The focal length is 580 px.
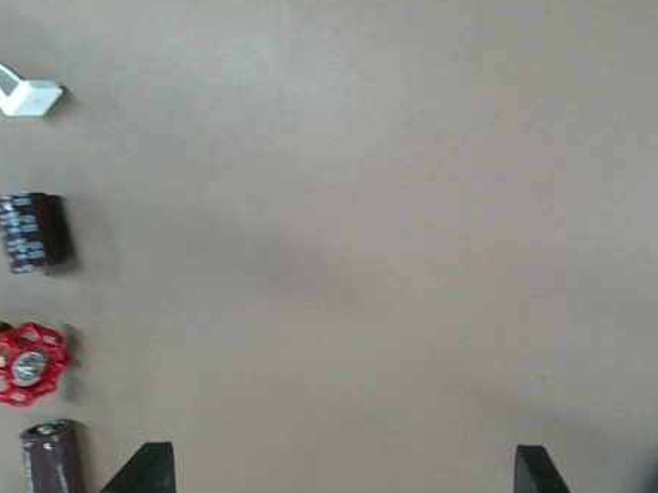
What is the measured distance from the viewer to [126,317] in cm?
37.8

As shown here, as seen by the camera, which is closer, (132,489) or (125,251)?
(132,489)

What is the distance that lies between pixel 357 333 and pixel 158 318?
0.13 m

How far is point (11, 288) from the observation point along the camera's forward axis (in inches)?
15.78

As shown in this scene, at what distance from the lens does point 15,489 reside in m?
0.42

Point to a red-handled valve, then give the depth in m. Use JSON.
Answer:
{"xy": [23, 361], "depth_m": 0.362}

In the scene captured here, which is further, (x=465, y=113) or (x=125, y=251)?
(x=125, y=251)

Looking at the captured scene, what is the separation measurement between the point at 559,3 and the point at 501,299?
15.7 centimetres

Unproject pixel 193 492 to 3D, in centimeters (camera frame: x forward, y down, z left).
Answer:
(37.8, 16.0, 8.7)

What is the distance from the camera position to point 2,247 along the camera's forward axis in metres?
0.40

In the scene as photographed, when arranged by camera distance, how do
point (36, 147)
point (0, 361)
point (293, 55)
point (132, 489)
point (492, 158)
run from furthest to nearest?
point (36, 147) > point (0, 361) > point (293, 55) > point (492, 158) > point (132, 489)

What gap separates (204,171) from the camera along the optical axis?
0.35 meters

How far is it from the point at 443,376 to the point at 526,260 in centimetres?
8.1

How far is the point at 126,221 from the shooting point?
0.37m

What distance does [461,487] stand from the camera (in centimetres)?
32.7

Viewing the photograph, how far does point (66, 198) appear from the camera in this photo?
38.1 cm

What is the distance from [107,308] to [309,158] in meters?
0.17

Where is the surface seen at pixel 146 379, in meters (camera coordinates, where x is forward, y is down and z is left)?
(0.379, 0.086, 0.117)
